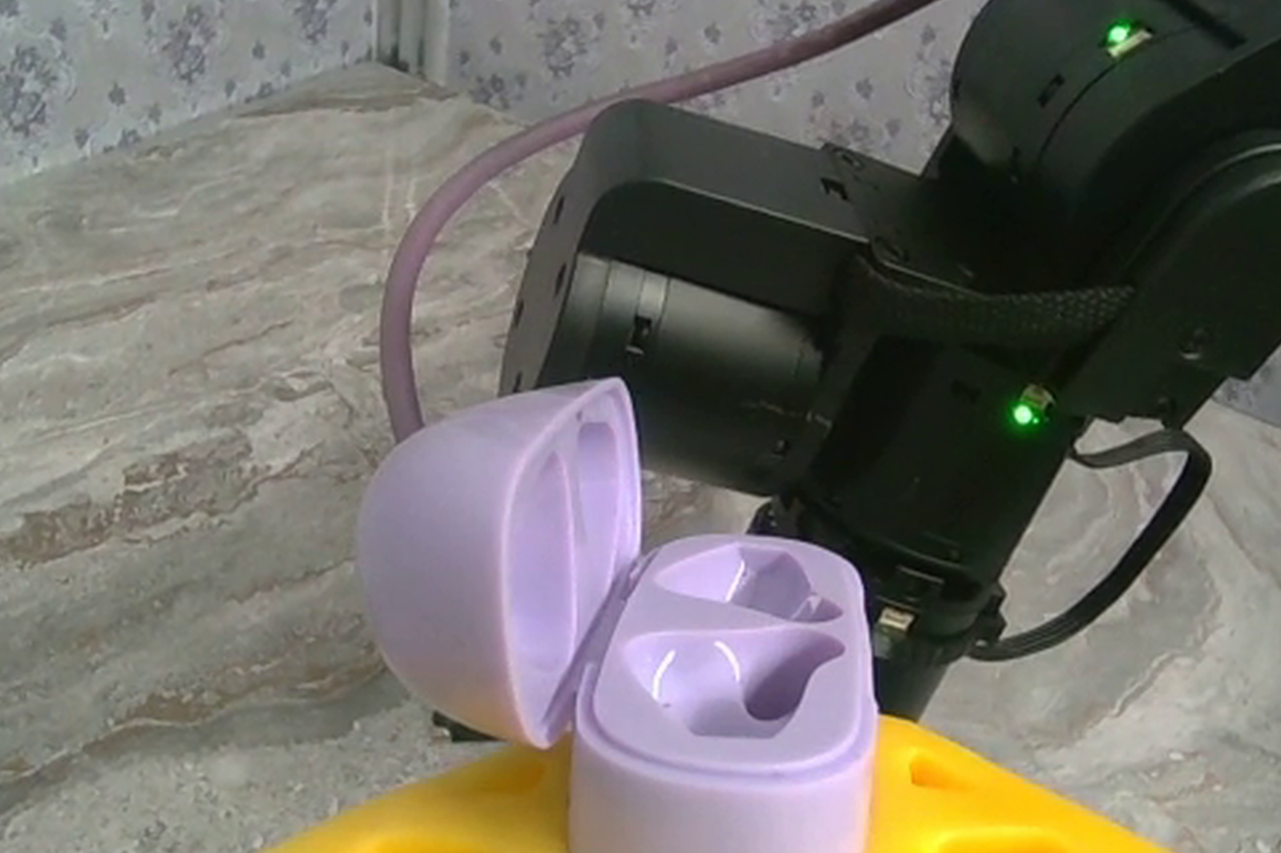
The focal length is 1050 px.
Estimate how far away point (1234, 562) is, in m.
0.498
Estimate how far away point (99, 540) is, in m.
0.377
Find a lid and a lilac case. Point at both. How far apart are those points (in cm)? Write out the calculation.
Lid: pixel (503, 514), depth ≈ 6.4 cm
Lilac case: pixel (702, 665), depth ≈ 7.0 cm
Offset across the image ≈ 1.6 cm
Depth offset = 7.0 - 6.4 = 0.6 cm
Straight-line distance = √(offset across the image² + depth offset²) = √(1.6² + 0.6²) = 1.7 cm
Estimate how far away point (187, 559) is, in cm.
37.9
